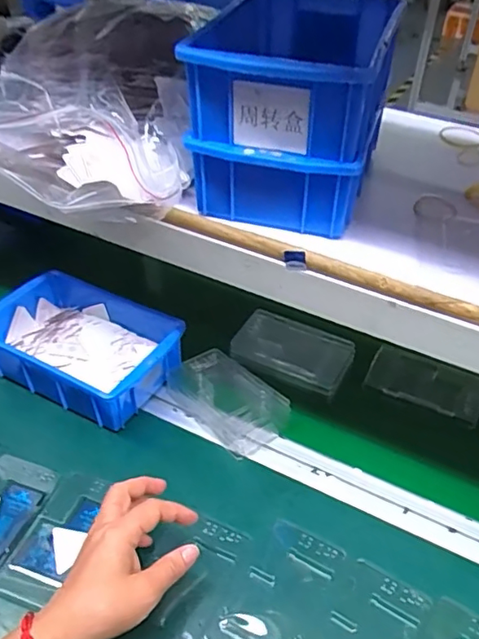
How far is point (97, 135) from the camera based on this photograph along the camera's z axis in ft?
1.61

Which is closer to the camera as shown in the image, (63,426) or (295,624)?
(295,624)

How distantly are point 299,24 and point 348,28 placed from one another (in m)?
0.05

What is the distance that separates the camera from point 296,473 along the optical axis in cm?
56.2

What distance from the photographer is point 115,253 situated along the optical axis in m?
0.82

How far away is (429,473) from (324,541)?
0.495 feet

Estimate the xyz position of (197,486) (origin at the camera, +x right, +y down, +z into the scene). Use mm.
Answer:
(-39, 159, 525)

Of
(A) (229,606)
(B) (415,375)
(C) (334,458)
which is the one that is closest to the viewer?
(A) (229,606)

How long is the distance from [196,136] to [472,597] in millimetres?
434

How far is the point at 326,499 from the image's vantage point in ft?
1.77

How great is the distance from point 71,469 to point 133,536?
169mm

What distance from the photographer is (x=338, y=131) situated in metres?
0.41

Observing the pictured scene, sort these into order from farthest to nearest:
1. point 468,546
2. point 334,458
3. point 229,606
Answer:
point 334,458, point 468,546, point 229,606

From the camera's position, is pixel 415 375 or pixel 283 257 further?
pixel 415 375

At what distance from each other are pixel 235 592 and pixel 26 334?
0.39 metres

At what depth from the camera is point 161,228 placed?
49.3 centimetres

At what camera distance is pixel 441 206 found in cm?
49.4

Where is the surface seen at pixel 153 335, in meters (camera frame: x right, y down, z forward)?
(-0.099, 0.021, 0.672)

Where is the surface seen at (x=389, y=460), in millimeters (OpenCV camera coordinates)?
(158, 148, 578)

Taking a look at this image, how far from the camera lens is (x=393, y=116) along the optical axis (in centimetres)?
60.7

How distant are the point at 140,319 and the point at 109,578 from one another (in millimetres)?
340

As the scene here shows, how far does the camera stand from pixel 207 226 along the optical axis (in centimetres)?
48.1

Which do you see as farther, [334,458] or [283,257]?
[334,458]
